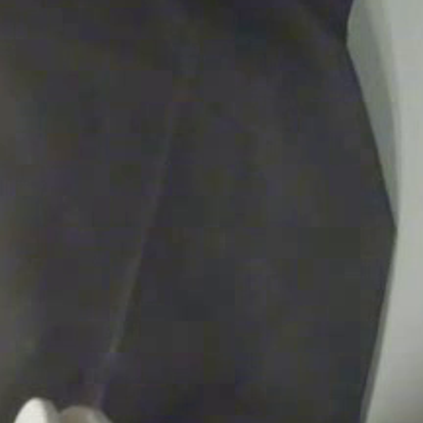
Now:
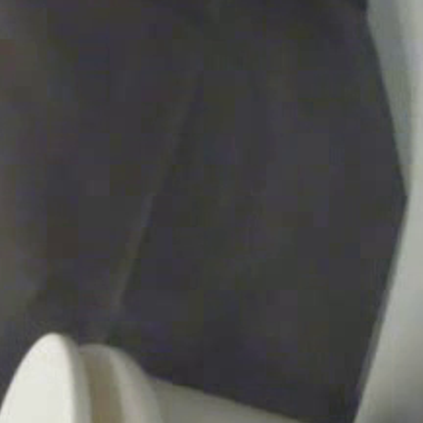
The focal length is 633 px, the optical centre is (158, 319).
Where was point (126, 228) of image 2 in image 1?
[117, 278]
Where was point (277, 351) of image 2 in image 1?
[273, 395]
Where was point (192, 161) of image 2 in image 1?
[177, 209]
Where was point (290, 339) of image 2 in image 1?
[286, 381]
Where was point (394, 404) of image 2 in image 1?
out of view
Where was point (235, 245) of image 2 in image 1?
[226, 288]
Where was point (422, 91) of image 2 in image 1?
[404, 116]
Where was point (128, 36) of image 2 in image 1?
[104, 90]
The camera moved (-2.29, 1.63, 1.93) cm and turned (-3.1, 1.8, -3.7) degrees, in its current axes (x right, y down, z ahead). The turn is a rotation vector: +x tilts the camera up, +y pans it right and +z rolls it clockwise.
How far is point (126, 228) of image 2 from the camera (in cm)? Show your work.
Match in image 1: (117, 278)
Lens distortion: too large to triangulate
Depth ≈ 55.0 cm
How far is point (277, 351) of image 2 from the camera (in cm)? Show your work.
Match in image 1: (273, 395)
Lens distortion: too large to triangulate
Depth ≈ 63.5 cm
